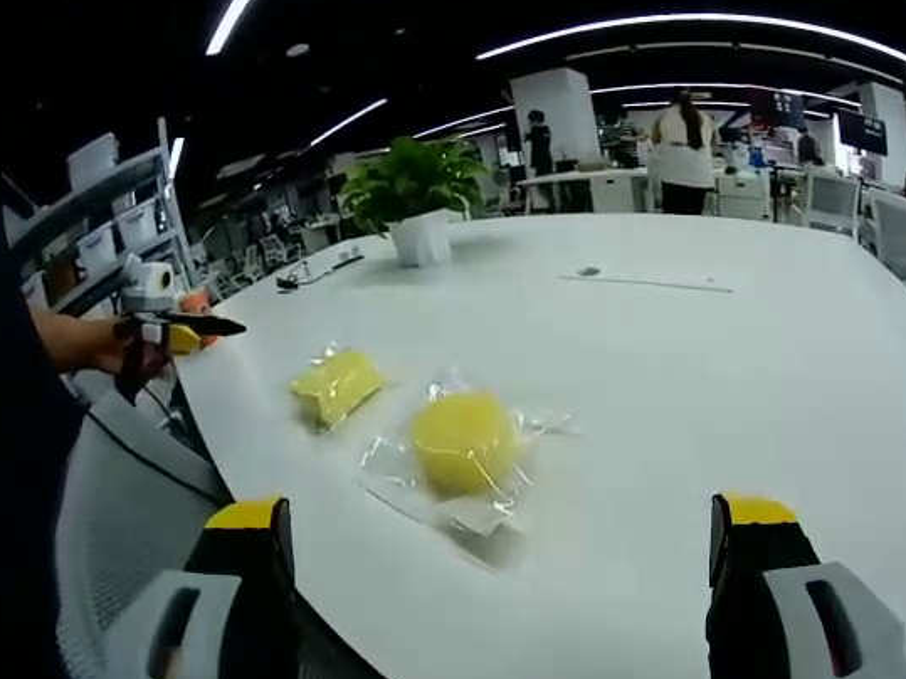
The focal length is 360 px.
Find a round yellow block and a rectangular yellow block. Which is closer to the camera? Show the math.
Round yellow block: pixel (463, 441), depth ≈ 24.3 cm
Rectangular yellow block: pixel (338, 384), depth ≈ 35.4 cm
Depths: 24.3 < 35.4
Closer: round yellow block
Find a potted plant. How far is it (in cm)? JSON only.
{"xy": [416, 194], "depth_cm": 76.2}
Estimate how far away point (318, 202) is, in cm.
540.2
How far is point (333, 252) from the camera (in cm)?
148.5
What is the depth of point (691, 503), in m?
0.196
